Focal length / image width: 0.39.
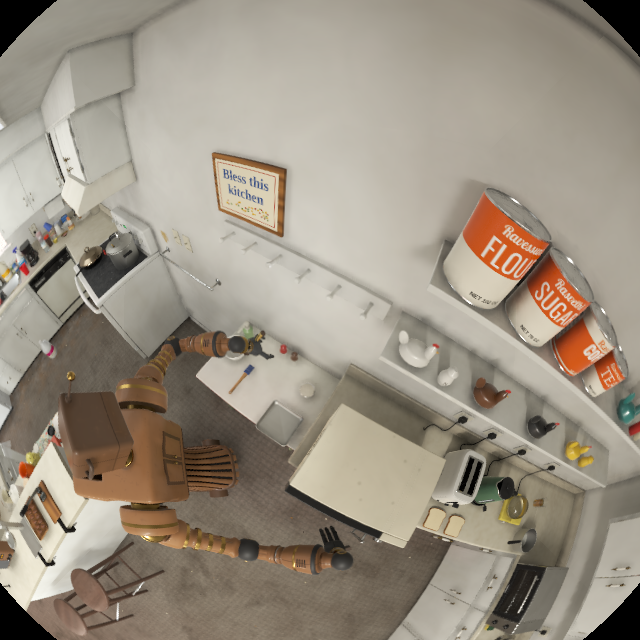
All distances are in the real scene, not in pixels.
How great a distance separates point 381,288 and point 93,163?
163.4 centimetres

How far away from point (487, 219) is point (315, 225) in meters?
0.53

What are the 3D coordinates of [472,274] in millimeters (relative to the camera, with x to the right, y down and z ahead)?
(272, -81, 384)

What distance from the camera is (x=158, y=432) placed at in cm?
64.2

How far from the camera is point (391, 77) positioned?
0.33 m

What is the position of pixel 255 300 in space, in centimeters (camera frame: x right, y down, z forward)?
(-34.3, -10.4, 129.5)

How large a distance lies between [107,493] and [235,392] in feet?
2.85

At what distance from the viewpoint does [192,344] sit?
102.2 cm

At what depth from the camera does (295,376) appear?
1366 millimetres

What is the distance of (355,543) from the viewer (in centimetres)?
139.4

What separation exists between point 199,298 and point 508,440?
2.25 meters

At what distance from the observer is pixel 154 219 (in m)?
1.33

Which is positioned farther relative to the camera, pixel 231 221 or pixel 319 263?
pixel 231 221

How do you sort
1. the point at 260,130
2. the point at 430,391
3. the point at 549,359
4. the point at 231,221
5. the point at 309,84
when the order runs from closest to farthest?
the point at 549,359, the point at 309,84, the point at 260,130, the point at 231,221, the point at 430,391

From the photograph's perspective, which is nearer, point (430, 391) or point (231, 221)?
point (231, 221)

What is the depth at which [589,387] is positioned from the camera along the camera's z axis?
327 millimetres

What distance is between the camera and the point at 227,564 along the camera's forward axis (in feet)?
3.81

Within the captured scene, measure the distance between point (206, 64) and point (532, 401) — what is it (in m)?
1.59

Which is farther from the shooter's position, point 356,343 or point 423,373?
point 356,343

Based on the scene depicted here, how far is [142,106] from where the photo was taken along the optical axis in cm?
64.9

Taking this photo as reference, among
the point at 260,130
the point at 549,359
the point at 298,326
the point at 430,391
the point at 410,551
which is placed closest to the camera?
the point at 549,359

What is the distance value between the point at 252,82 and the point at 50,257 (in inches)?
113.42

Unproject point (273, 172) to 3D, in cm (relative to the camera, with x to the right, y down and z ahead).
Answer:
(-13.9, -44.2, 65.0)
